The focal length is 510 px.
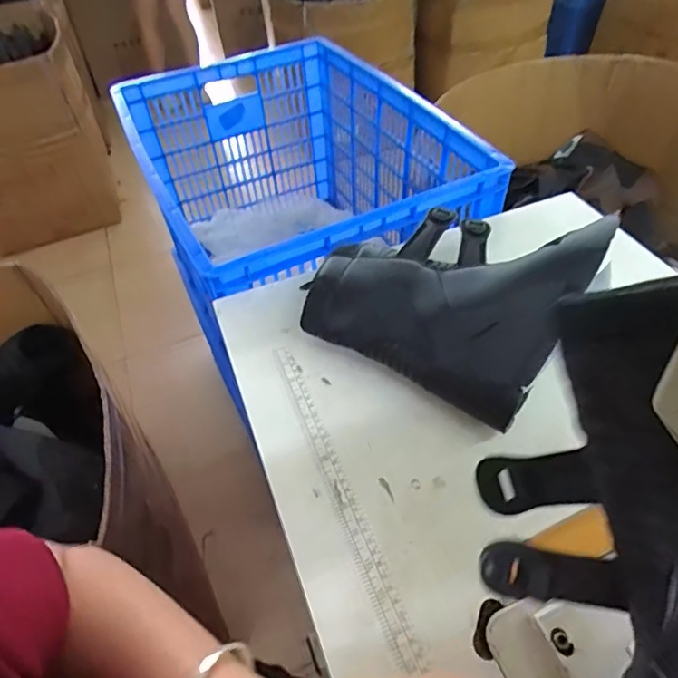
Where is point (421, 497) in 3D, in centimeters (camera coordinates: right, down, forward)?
(7.6, 14.5, 46.4)

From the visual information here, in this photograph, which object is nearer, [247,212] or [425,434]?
[425,434]

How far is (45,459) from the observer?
90.2cm

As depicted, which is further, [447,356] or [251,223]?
[251,223]

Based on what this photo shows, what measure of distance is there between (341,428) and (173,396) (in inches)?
56.13

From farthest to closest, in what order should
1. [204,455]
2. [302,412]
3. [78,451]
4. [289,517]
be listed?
[204,455]
[78,451]
[302,412]
[289,517]

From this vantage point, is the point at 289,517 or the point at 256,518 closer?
the point at 289,517

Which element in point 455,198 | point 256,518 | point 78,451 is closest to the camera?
point 455,198

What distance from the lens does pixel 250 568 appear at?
3.910 ft

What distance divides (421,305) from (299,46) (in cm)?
90.3

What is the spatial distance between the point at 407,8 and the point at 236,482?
6.152ft

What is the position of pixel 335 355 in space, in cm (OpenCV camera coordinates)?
(-0.4, 1.9, 58.4)

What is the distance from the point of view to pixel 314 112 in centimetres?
126.7

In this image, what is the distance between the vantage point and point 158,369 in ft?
5.878

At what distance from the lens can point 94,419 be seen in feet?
3.783

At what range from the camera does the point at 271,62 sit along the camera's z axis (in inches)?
45.91

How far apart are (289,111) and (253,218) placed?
29.6 centimetres

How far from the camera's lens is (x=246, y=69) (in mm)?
1144

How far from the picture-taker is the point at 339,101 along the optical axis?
46.63 inches

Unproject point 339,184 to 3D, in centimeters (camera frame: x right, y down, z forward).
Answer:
(0.1, -41.8, 136.8)

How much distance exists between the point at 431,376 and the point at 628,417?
11.66 inches

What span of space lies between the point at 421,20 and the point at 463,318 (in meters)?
2.126

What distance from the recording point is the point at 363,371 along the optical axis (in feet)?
1.866
